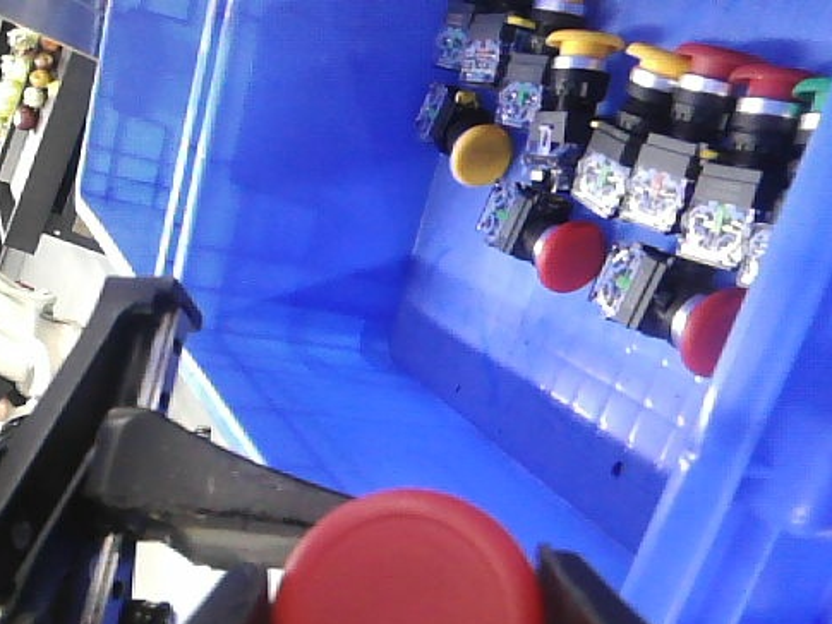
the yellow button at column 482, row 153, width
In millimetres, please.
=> Approximately 33mm.
